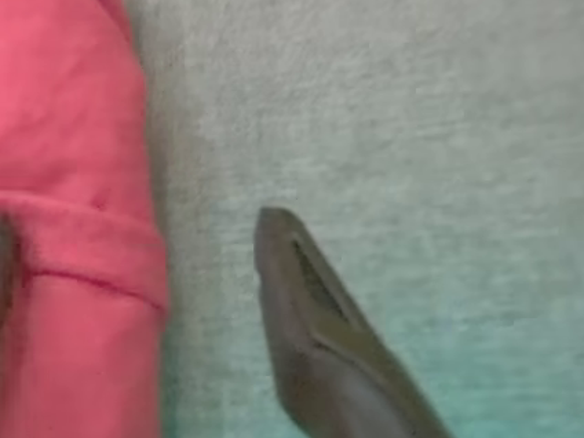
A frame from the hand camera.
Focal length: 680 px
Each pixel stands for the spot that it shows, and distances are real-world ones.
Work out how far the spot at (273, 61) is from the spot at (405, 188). approximately 4.0 cm
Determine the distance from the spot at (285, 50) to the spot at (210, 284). approximately 5.7 cm
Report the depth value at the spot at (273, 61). approximately 14.8 cm
